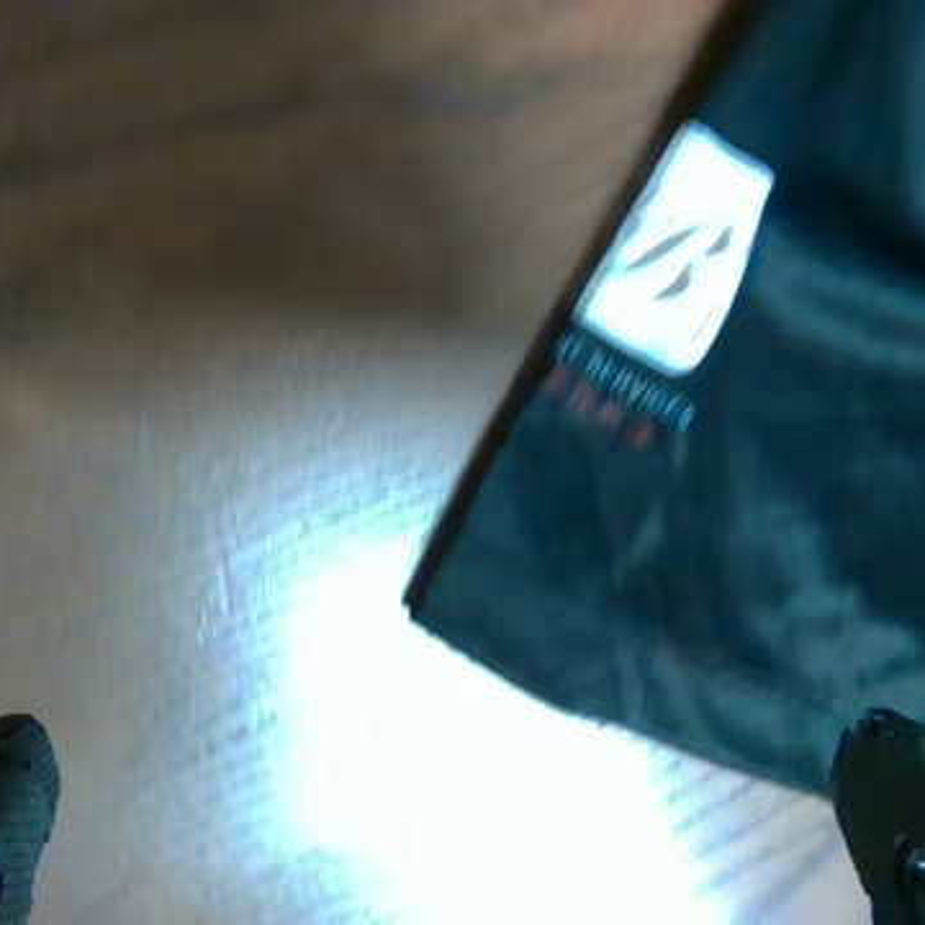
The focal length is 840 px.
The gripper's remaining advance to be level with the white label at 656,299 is 8.2cm.
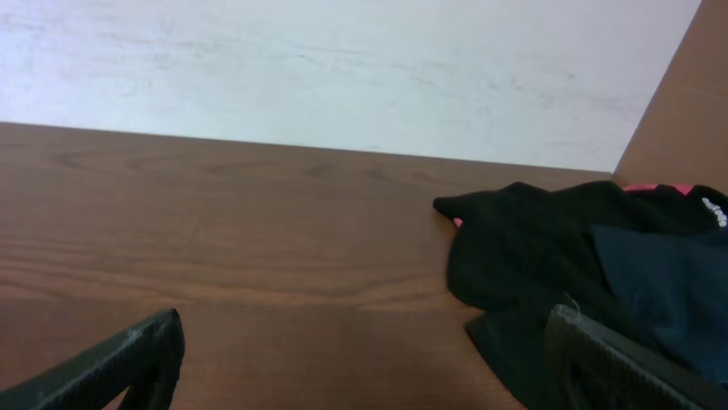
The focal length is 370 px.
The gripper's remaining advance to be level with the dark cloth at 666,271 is 20.7cm.
